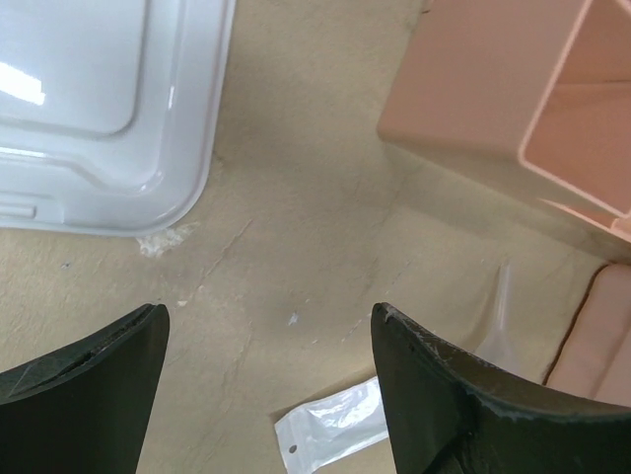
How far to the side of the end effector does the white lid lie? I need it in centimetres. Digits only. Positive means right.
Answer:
-8.1
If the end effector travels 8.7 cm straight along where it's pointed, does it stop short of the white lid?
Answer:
no
